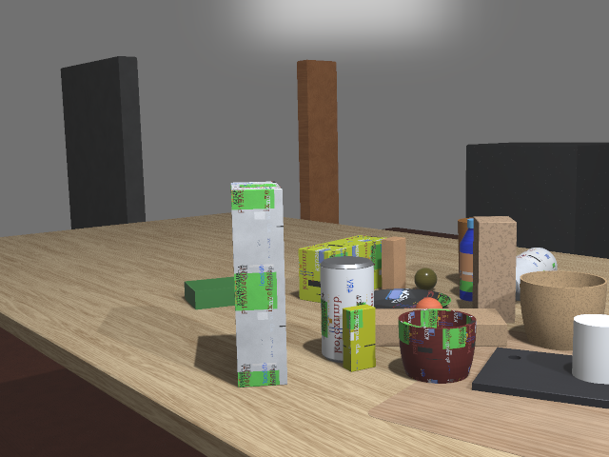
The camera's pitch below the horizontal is 8°.
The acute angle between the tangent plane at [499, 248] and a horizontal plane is 90°.
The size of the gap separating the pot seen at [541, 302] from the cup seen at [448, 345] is 0.12 metres.
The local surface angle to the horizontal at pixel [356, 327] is 90°.
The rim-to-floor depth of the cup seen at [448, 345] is 0.06 metres.
